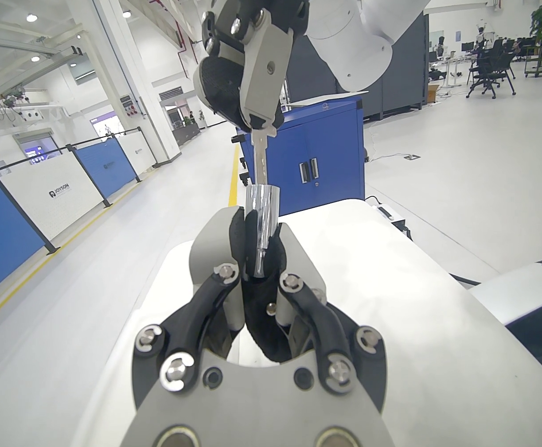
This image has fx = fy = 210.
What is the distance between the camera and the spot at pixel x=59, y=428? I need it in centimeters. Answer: Approximately 77 centimeters.
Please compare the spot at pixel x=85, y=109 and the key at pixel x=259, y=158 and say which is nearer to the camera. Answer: The key at pixel x=259, y=158.
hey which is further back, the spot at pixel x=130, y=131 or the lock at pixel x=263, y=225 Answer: The spot at pixel x=130, y=131.
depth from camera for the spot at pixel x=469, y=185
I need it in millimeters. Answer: Approximately 1665 millimeters.
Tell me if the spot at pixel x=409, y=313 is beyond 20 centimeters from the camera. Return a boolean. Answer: True
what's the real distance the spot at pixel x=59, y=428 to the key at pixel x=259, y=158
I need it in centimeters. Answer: Approximately 151 centimeters.
